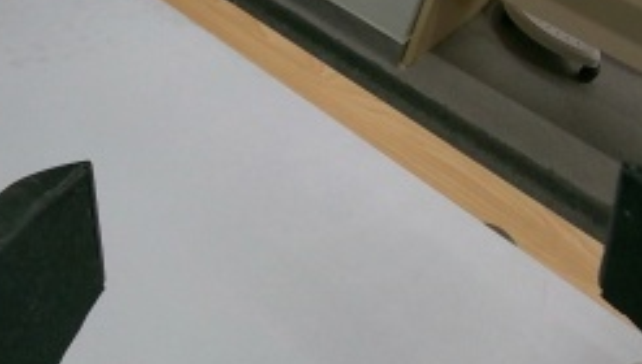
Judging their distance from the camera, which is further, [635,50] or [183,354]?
[635,50]

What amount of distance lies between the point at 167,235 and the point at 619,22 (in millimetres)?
1251

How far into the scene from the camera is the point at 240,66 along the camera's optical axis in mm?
569

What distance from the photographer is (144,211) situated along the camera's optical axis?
16.82 inches

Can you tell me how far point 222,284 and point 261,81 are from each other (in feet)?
0.77

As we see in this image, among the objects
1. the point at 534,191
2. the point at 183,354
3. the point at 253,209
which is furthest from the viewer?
the point at 534,191

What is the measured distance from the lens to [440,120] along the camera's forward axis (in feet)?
5.14

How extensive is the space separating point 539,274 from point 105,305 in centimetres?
33.2

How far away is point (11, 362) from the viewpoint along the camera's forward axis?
68 millimetres

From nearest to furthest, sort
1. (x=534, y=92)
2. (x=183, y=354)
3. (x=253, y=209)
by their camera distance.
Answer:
(x=183, y=354), (x=253, y=209), (x=534, y=92)

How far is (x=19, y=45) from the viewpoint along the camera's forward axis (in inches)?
20.49

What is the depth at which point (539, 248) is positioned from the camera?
1.679 ft

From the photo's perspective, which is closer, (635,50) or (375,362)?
(375,362)

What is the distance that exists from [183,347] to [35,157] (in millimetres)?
201

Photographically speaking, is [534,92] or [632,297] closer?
[632,297]

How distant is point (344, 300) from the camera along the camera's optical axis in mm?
413

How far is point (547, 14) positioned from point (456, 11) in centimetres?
42.6

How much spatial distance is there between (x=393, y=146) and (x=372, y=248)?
14.4 cm

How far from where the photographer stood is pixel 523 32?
1961 mm

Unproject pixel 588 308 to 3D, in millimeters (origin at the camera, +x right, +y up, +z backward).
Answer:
(210, -98, -455)

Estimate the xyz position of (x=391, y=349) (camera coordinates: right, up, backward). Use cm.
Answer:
(4.8, -11.4, -39.5)

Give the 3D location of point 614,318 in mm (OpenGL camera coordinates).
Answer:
(229, -106, -453)

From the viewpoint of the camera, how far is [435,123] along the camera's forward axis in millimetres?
1556
